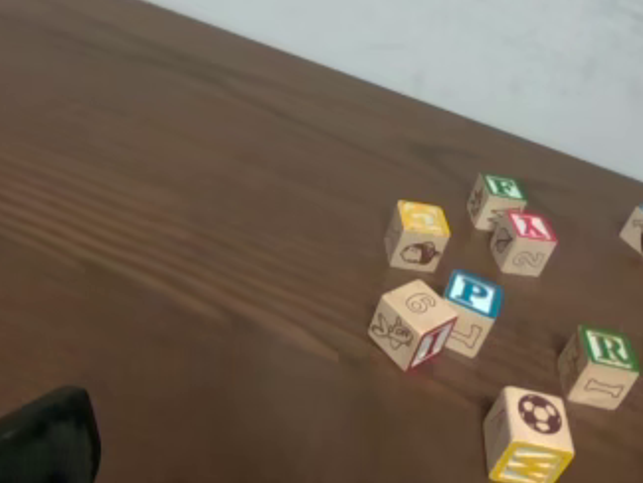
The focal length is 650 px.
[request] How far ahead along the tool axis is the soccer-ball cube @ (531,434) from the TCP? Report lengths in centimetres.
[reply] 13.4 cm
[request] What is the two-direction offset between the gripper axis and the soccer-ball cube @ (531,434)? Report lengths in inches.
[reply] Right by 2.1 in; down by 5.6 in
